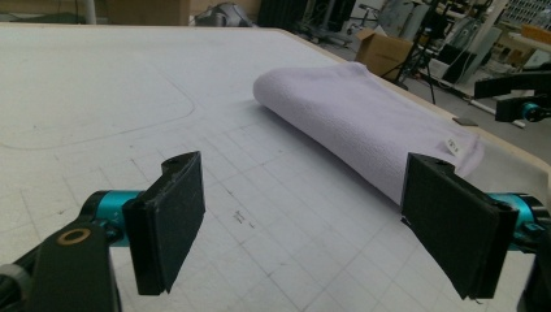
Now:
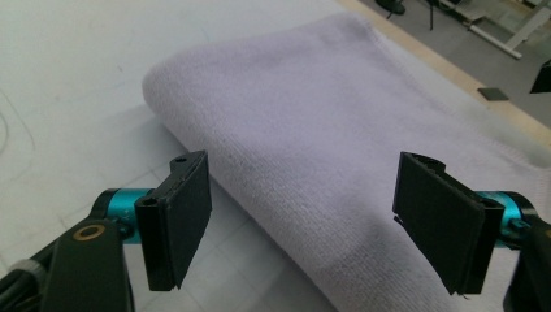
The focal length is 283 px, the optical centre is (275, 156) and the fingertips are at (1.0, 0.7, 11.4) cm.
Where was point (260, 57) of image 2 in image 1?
[308, 75]
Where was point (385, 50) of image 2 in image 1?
[375, 80]
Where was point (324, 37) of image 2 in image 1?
[339, 72]
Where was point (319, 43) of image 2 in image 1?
[336, 75]
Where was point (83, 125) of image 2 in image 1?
[221, 104]
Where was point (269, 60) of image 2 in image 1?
[312, 77]
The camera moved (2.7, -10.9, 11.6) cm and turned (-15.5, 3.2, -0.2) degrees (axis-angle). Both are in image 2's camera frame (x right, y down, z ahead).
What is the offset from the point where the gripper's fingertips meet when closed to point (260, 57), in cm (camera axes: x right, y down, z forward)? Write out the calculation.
In image 1: (308, 75)
Lens distortion: small
Corrected for the turn = (308, 75) rotated by (15.5, -3.2, 0.2) degrees = (296, -16)
Parallax in y = -16 - 57 = -73 px
Pixels from centre = -16 - 156 = -172 px
Depth = (focal length · move down - pixels from centre · move ahead) / parallax = (283 · (-10.9) - (-172) · 11.6) / (-73) = (-3084.7 - (-1995.2)) / (-73) = -1089.5 / (-73) = 14.9 cm
Right of the camera = (x - centre x) · depth / focal length = (260 - 275) · 14.9 / 283 = -0.8 cm
Down from the camera = (y - centre y) · depth / focal length = (57 - 156) · 14.9 / 283 = -5.2 cm
Offset = (right, down, depth) - fingertips = (-0.8, -5.2, 14.9) - (1.0, 0.7, 11.4) = (-1.8, -5.9, 3.5) cm
Would the fingertips close on that exact spot? no
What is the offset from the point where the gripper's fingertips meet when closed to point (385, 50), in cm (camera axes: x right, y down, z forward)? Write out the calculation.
In image 1: (375, 80)
Lens distortion: small
Corrected for the turn = (375, 80) rotated by (15.5, -3.2, 0.2) degrees = (369, -8)
Parallax in y = -8 - 50 = -58 px
Pixels from centre = -8 - 156 = -164 px
Depth = (focal length · move down - pixels from centre · move ahead) / parallax = (283 · (-10.9) - (-164) · 11.6) / (-58) = (-3084.7 - (-1902.4)) / (-58) = -1182.3 / (-58) = 20.4 cm
Right of the camera = (x - centre x) · depth / focal length = (385 - 275) · 20.4 / 283 = 7.9 cm
Down from the camera = (y - centre y) · depth / focal length = (50 - 156) · 20.4 / 283 = -7.6 cm
Offset = (right, down, depth) - fingertips = (7.9, -7.6, 20.4) - (1.0, 0.7, 11.4) = (6.9, -8.3, 9.0) cm
Would the fingertips close on that exact spot? no
